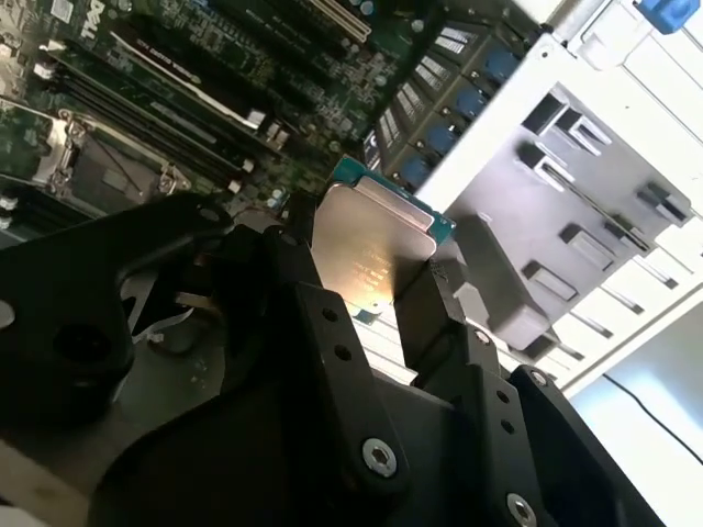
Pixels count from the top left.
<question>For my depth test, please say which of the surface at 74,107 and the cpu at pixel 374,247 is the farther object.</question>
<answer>The surface at 74,107</answer>
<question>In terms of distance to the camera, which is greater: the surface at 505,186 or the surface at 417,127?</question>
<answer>The surface at 505,186</answer>
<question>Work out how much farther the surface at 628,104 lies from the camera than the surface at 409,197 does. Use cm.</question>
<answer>20.6 centimeters</answer>
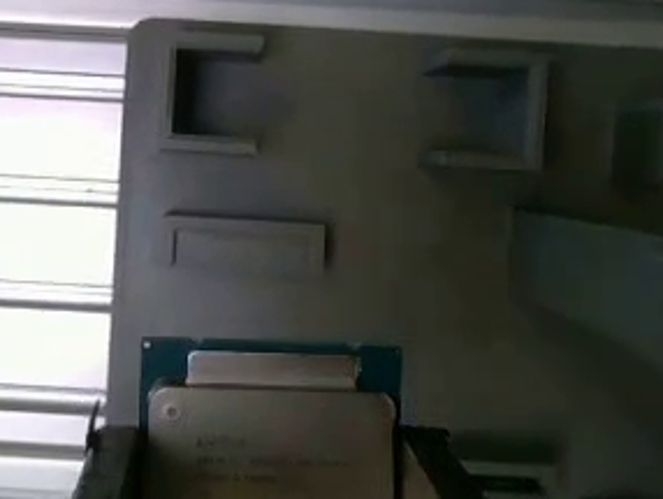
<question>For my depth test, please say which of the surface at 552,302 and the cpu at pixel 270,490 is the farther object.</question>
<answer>The surface at 552,302</answer>
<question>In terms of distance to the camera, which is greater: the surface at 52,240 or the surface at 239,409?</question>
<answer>The surface at 52,240</answer>
